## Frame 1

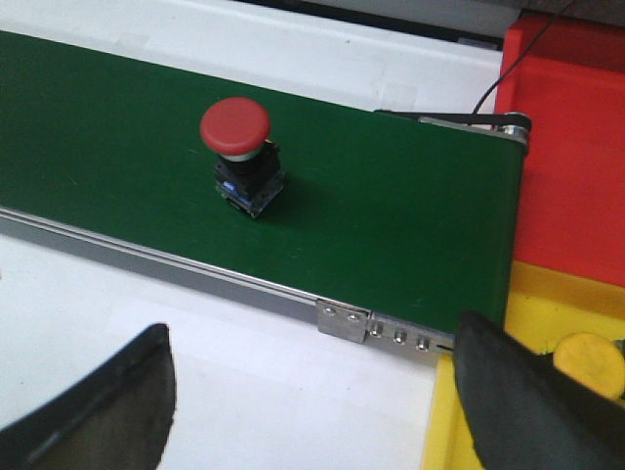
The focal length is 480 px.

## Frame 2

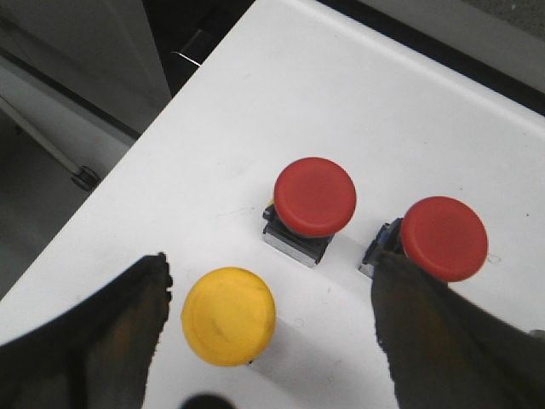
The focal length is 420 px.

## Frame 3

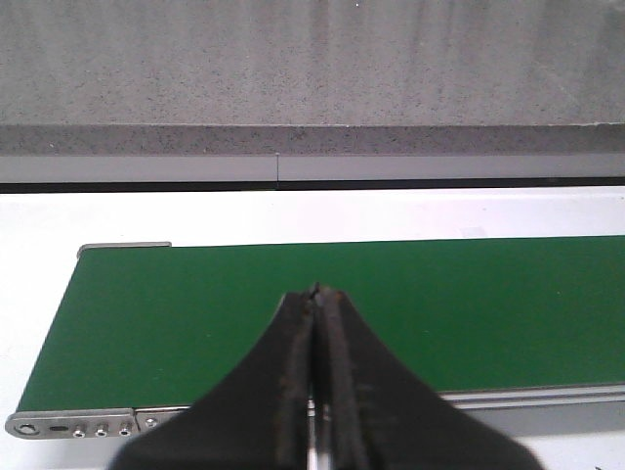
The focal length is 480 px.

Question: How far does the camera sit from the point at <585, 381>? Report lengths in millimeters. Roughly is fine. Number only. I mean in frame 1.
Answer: 262

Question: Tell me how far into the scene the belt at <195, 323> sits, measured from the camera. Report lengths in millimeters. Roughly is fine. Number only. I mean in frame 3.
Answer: 365

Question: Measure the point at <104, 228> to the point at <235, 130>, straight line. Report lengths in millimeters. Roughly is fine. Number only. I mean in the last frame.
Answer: 182

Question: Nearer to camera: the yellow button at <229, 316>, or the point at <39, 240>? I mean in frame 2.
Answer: yellow button at <229, 316>

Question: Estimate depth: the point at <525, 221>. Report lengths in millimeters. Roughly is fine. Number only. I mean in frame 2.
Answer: 271

